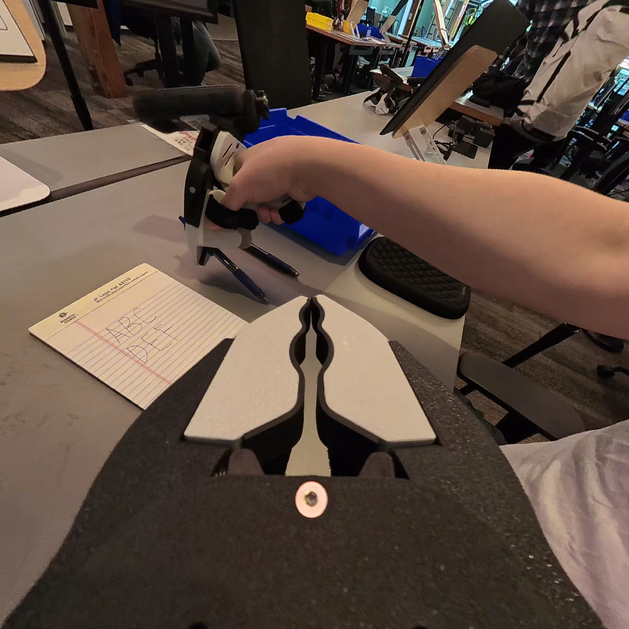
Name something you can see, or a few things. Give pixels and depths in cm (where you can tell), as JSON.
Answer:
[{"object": "blue bin", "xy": [310, 206]}, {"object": "white lined notepad", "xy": [136, 333], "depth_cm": 26.7}, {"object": "grey table", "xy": [68, 442], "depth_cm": 20.2}]

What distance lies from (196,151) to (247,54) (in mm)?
1062

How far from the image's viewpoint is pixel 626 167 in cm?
249.6

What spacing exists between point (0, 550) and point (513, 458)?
1.480 ft

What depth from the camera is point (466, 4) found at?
4.38 m

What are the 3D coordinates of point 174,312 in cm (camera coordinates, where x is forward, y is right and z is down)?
(29.4, -15.7, -0.3)

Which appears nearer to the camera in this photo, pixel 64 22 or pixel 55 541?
pixel 55 541

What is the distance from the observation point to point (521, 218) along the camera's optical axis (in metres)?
0.21

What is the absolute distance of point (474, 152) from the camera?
1.19 meters

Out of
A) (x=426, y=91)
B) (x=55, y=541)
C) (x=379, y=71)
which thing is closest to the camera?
(x=55, y=541)

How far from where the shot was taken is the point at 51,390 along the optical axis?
0.22 meters

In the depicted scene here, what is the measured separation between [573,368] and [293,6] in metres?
2.21

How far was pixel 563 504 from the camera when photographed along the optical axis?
0.23 meters

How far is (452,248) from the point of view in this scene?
0.24 metres

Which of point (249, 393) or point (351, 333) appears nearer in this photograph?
point (249, 393)

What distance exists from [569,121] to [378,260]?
70.59 inches

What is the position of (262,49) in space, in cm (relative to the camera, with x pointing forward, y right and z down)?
(99.7, -19.6, -100.0)

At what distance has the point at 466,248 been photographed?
0.765 ft
